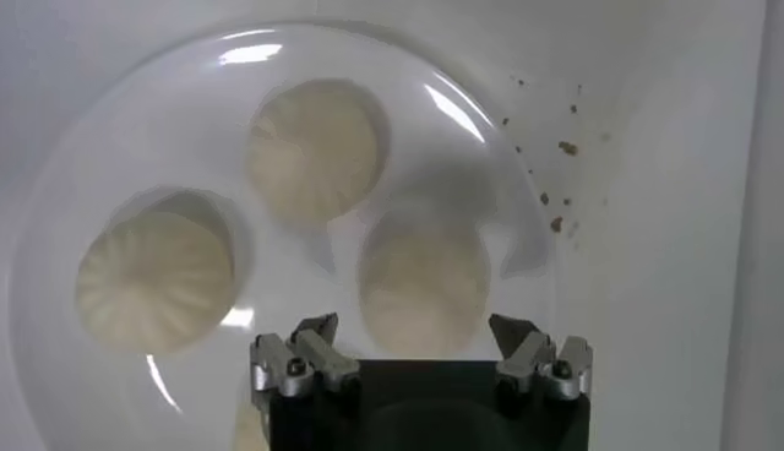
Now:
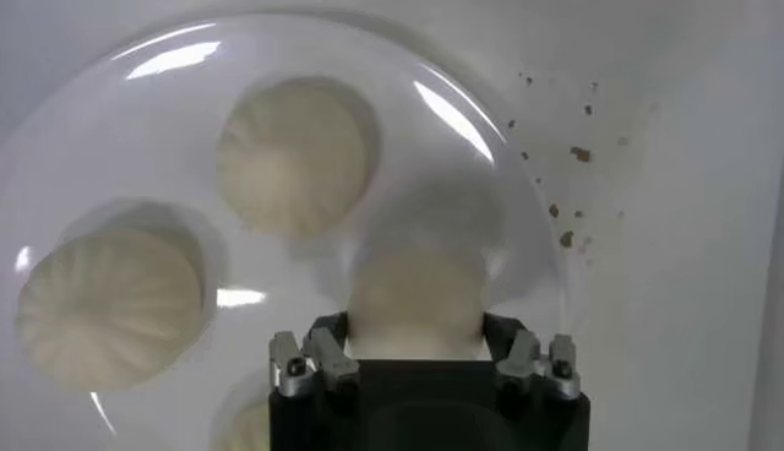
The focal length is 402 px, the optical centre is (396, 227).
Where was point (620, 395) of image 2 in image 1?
[607, 365]
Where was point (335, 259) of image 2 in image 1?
[349, 241]
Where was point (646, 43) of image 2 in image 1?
[624, 50]
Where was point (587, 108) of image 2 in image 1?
[572, 107]
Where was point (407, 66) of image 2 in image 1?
[413, 70]
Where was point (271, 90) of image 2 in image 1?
[293, 91]
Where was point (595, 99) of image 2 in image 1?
[580, 100]
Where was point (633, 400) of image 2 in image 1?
[619, 370]
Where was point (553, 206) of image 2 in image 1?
[543, 194]
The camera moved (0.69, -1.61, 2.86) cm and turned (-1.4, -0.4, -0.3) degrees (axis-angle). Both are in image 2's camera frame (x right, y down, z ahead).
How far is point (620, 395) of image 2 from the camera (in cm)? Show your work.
Match in image 1: (607, 365)
Lens distortion: small
Corrected for the turn = (607, 365) rotated by (1.4, 0.4, 0.3) degrees = (608, 356)
Disparity in y = 356 - 395 = -39 px
Pixels from centre = 356 - 227 = 129 px
Depth = (focal length · move down - pixels from centre · move ahead) / disparity = (402 · (-1.61) - 129 · 2.86) / (-39) = (-647.22 - 368.94) / (-39) = -1016.16 / (-39) = 26.1 cm
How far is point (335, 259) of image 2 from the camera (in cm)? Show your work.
Match in image 1: (349, 241)
Lens distortion: small
Corrected for the turn = (349, 241) rotated by (1.4, 0.4, 0.3) degrees = (352, 231)
Disparity in y = 231 - 259 = -28 px
Pixels from centre = 231 - 227 = 4 px
Depth = (focal length · move down - pixels from centre · move ahead) / disparity = (402 · (-1.61) - 4 · 2.86) / (-28) = (-647.22 - 11.44) / (-28) = -658.66 / (-28) = 23.5 cm
